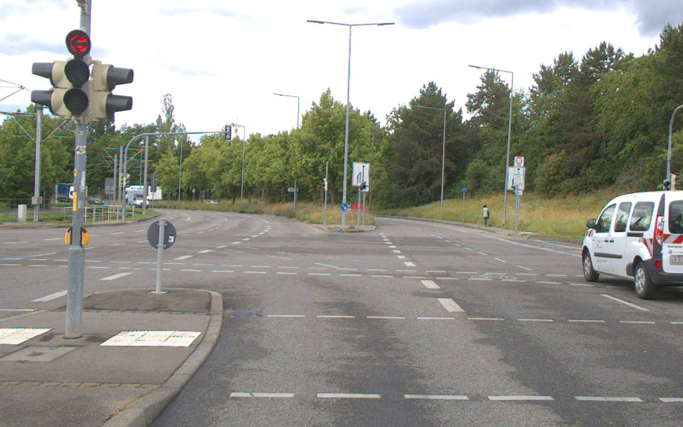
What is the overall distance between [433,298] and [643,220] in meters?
3.96

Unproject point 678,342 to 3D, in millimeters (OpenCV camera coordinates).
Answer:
(3859, 1413, 8421)

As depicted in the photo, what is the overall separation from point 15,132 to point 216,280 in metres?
72.3

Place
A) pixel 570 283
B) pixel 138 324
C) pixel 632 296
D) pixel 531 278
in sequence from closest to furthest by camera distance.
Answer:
pixel 138 324, pixel 632 296, pixel 570 283, pixel 531 278

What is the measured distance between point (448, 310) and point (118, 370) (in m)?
5.33

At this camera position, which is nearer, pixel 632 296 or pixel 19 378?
pixel 19 378

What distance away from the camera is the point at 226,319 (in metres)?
9.90

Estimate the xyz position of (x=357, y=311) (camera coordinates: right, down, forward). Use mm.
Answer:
(229, 1328, 10676)

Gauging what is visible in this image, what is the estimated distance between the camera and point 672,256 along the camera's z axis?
11616 millimetres

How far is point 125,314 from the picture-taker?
32.6ft

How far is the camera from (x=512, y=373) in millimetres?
6840

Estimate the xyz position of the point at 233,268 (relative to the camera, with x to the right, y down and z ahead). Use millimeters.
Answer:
(-2492, 1208, 17530)

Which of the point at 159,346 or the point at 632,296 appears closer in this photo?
the point at 159,346

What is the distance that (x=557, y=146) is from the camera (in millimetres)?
71652

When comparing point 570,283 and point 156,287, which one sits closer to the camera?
point 156,287

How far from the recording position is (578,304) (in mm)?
11761

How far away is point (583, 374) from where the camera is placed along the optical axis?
22.3ft

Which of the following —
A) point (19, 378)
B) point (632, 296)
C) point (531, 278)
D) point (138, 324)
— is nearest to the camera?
point (19, 378)

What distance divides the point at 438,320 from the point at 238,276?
6.47 metres

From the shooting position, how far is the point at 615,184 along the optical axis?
2529 inches

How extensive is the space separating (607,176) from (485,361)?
209ft

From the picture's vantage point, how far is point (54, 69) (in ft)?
26.0

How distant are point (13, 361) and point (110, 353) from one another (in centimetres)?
85
